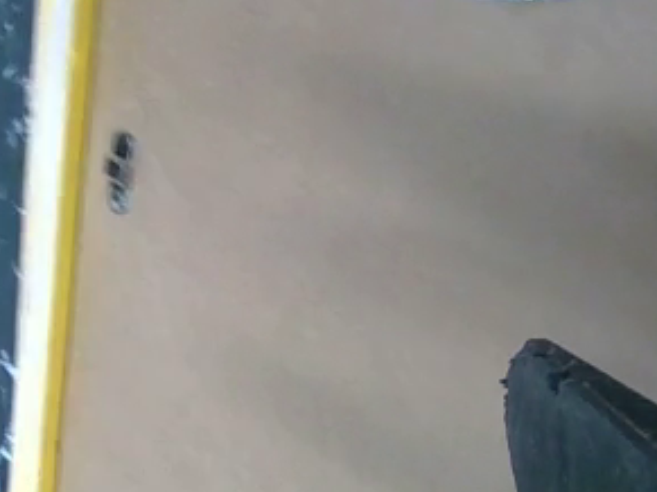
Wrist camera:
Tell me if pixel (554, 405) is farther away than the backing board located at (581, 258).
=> no
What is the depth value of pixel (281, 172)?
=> 22.2 cm.
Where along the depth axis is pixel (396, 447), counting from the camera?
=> Roughly 22.2 cm from the viewpoint.
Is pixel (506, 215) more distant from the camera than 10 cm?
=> yes
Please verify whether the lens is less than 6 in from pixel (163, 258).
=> no
